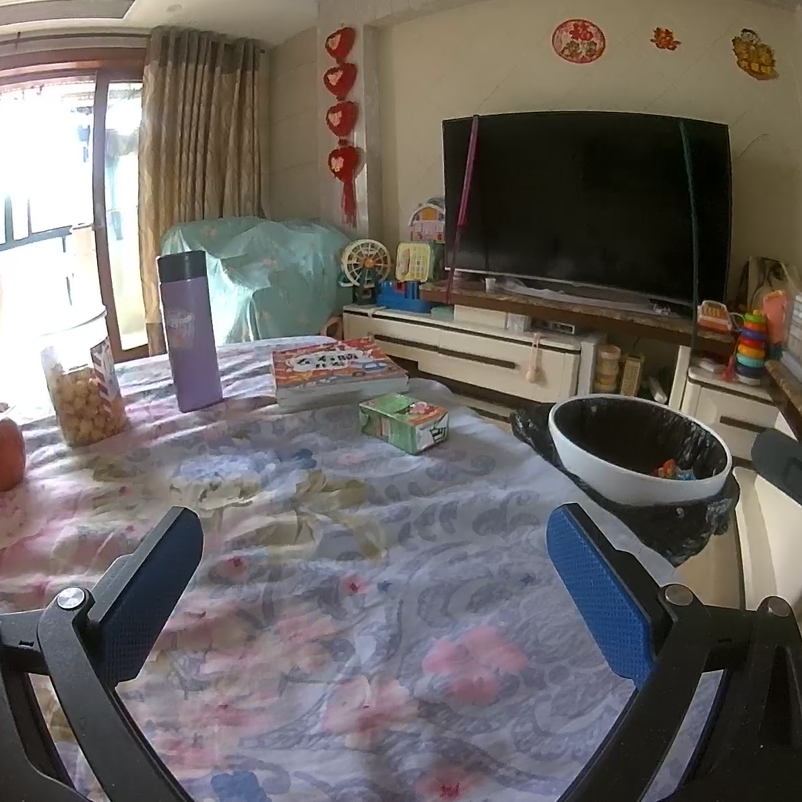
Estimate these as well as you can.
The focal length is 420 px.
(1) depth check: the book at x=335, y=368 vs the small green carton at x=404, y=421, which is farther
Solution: The book.
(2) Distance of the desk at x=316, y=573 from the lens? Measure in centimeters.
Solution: About 24.4 cm.
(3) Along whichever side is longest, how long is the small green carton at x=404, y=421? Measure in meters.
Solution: About 0.092 m.
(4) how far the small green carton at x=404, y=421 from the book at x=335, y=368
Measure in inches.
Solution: About 6.9 in.
